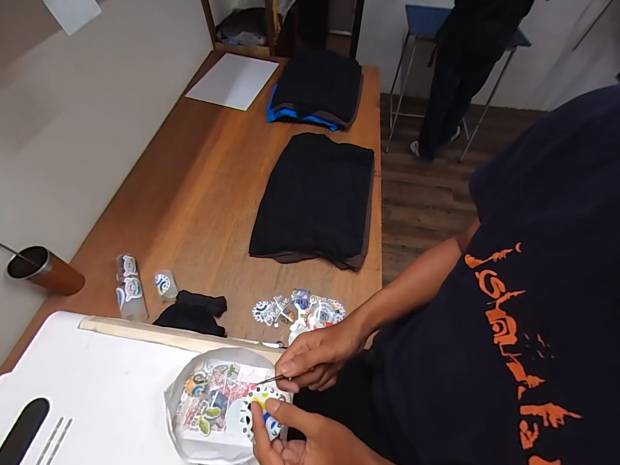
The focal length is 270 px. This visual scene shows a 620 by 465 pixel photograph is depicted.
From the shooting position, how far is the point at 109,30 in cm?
93.4

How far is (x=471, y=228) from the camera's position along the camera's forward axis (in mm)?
399

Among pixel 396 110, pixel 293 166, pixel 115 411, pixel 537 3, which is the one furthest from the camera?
pixel 396 110

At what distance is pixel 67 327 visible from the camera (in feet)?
1.738

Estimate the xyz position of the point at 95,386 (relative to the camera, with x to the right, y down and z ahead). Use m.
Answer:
(-0.378, 0.272, 0.482)

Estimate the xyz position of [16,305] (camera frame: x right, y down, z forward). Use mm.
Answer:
(-756, 188, 705)

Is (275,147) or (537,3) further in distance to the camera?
(537,3)

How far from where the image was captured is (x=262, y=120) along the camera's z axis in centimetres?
116.1

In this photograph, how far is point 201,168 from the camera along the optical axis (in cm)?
101.8

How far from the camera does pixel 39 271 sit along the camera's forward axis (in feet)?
2.099

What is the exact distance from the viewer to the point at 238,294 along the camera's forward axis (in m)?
0.764

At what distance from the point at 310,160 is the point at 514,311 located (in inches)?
33.70

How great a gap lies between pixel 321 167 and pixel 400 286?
2.210ft

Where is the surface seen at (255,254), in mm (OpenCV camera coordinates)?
(-161, 65, 807)

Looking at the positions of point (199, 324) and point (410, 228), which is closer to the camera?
point (199, 324)

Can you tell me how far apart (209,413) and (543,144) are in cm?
58.3

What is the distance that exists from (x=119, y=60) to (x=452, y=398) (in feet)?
4.560

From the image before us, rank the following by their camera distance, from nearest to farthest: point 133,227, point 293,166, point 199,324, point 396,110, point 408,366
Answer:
point 408,366, point 199,324, point 133,227, point 293,166, point 396,110

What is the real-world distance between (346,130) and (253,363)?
0.959 m

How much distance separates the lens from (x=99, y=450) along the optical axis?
0.440 m

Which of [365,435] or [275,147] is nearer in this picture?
[365,435]

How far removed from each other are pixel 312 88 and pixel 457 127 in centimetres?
152.9

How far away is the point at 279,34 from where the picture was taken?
59.36 inches
